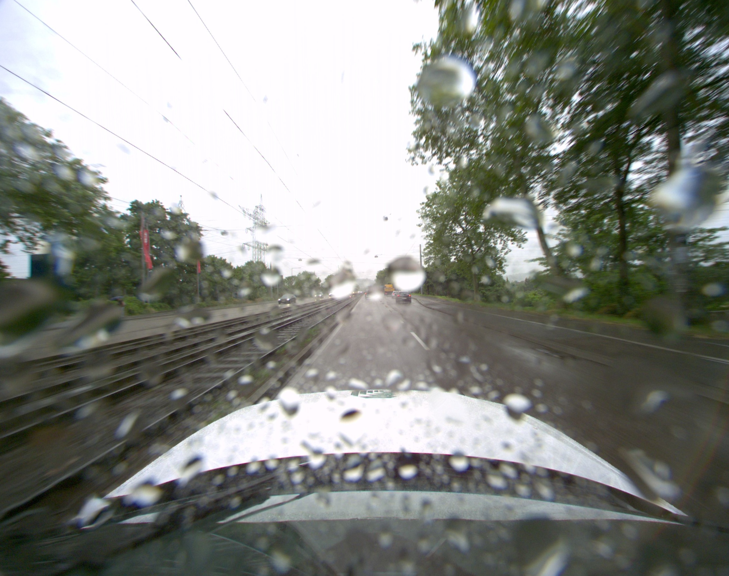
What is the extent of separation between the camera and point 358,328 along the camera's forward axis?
12.0 meters

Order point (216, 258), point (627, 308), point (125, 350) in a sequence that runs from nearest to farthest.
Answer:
point (125, 350), point (627, 308), point (216, 258)

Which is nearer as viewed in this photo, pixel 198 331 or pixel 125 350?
pixel 125 350

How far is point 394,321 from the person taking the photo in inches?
567

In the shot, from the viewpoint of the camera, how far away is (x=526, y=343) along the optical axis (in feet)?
25.5

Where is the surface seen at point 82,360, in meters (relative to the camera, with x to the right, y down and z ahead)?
(-7.73, 1.96, 7.35)

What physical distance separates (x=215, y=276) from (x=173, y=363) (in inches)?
1790

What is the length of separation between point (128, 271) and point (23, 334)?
19.9m

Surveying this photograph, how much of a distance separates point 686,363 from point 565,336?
117 inches

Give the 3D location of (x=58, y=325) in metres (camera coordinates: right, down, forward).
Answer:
(-21.30, 2.64, 18.67)

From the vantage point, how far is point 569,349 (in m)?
6.46

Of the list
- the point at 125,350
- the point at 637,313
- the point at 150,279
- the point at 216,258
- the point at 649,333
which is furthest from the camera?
the point at 216,258

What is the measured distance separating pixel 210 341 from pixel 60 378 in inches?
184

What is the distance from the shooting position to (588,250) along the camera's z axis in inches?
1110

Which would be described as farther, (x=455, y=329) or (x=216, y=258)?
(x=216, y=258)

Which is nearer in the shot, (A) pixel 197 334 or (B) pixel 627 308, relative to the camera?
(A) pixel 197 334

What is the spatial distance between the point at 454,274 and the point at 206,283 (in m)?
37.3

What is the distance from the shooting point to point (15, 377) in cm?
594

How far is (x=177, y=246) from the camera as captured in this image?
117 feet

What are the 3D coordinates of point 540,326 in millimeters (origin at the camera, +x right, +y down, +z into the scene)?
(6198, 1423, 9862)

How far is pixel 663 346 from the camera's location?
6005mm

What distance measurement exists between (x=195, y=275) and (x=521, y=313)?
136 ft

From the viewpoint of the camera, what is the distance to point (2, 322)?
1594 centimetres
